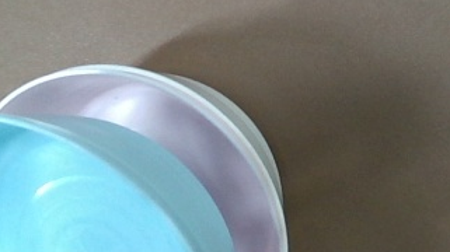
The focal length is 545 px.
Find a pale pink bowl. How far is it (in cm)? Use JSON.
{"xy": [196, 138], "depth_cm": 21.3}
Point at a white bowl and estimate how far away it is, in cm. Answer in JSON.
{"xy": [248, 125], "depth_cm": 20.9}
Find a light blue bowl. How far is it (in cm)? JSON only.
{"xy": [3, 241], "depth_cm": 18.4}
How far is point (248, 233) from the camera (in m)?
0.21
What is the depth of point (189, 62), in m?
0.21
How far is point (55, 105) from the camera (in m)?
0.22
